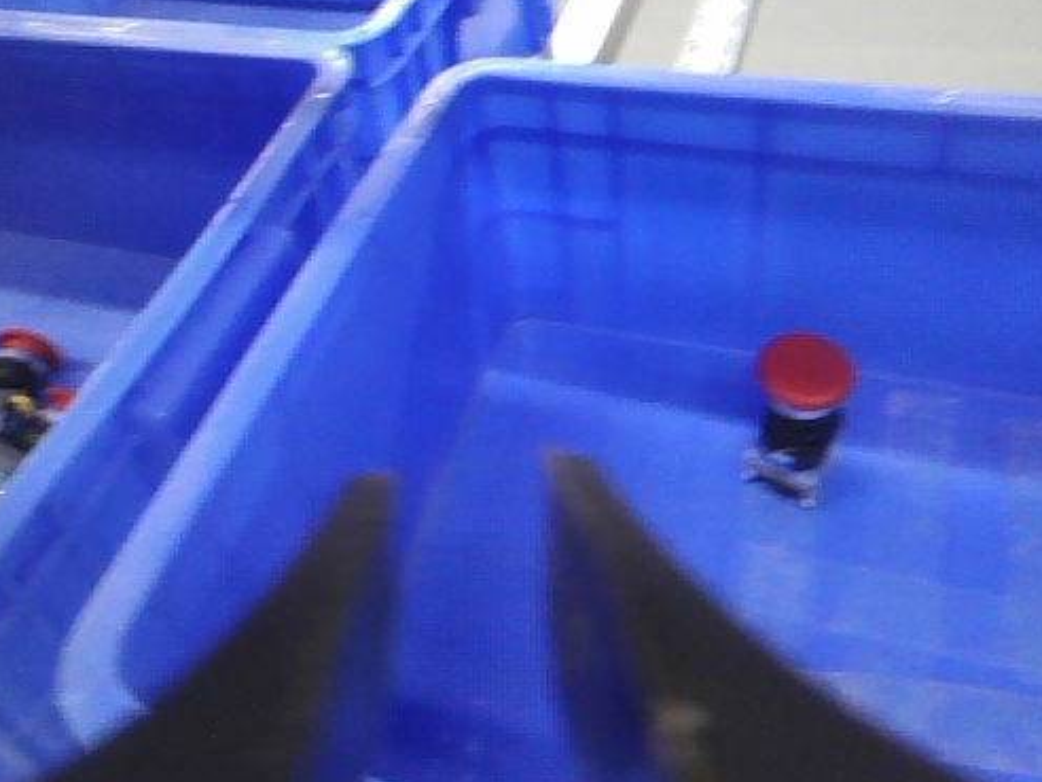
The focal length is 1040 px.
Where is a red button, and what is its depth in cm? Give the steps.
Pixel: (805, 374)
Edges: (759, 371), (854, 371)
Size in the image = 854 − 759 = 95 px
True size ≈ 3.7 cm
Depth = focal length × true size ÷ size in the image = 1040 × 3.7 ÷ 95 = 40.5 cm
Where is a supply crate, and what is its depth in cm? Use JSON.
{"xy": [566, 263], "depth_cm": 53.4}
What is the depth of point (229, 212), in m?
0.421
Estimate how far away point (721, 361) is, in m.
0.533
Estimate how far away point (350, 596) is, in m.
0.089
